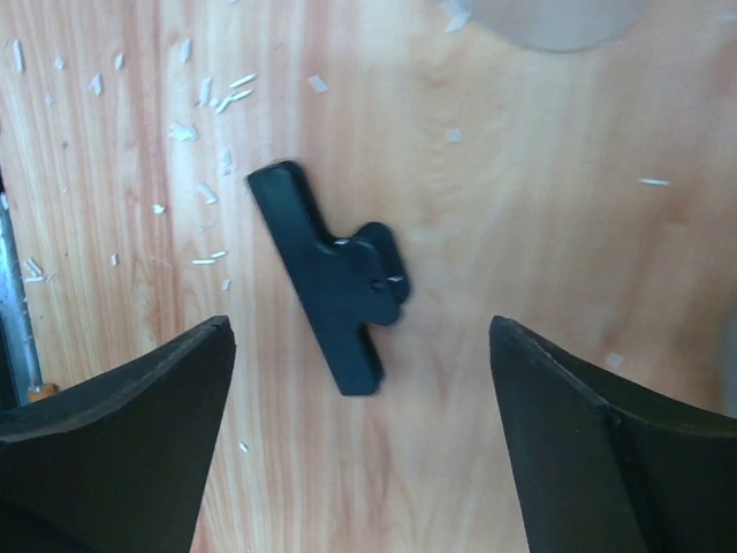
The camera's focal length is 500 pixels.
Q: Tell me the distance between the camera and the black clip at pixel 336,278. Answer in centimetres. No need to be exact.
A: About 19 cm.
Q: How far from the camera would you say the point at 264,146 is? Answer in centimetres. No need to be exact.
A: About 18 cm.
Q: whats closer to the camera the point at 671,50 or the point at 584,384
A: The point at 584,384.
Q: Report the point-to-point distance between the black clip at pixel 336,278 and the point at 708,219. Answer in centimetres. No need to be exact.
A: About 14 cm.
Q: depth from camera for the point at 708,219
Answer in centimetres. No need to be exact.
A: About 18 cm.
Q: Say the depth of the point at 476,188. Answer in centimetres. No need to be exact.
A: About 18 cm.
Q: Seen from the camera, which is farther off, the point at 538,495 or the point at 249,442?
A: The point at 249,442.
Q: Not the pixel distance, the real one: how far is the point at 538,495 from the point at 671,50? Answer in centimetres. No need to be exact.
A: About 15 cm.
